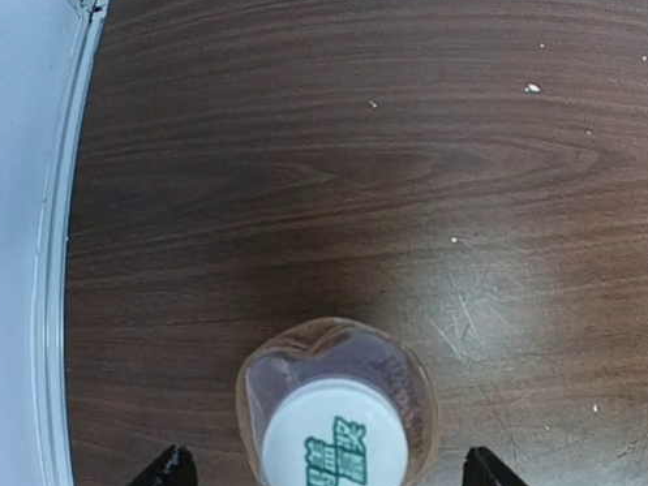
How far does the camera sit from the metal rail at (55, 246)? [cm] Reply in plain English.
Around 29.4 cm.

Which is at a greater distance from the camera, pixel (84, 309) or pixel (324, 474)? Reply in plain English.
Pixel (84, 309) is further.

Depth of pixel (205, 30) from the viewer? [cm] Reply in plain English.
It's about 32.7 cm away.

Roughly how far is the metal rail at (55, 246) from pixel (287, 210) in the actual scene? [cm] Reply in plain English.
18.4 cm or so.

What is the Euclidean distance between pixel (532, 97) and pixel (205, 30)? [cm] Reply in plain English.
26.7 cm or so.

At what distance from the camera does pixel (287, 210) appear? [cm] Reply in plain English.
Maybe 28.6 cm.

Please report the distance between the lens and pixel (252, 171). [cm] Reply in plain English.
About 29.4 cm.

